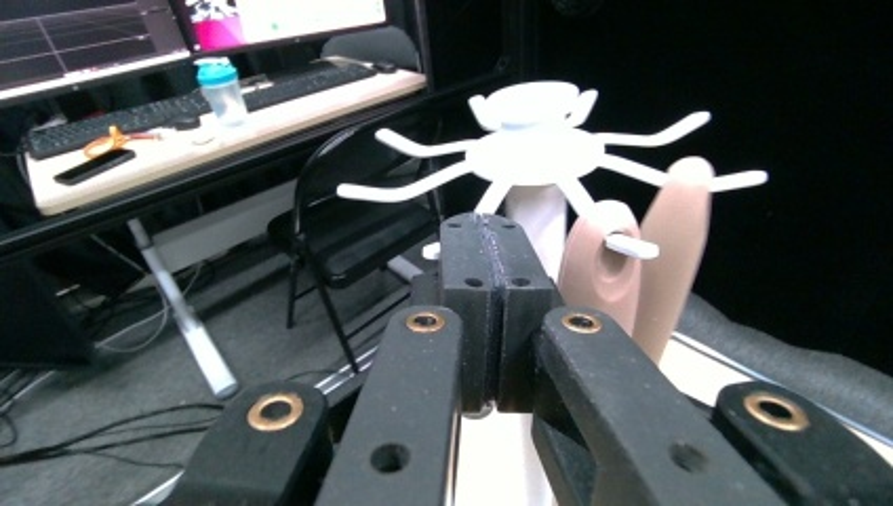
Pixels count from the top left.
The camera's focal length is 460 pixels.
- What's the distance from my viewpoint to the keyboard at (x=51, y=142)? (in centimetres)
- 113.3 centimetres
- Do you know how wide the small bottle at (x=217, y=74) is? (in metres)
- 0.081 metres
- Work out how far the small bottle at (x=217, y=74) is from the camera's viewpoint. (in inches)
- 44.0 inches
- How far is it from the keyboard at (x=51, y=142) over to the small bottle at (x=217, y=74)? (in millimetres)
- 455 millimetres
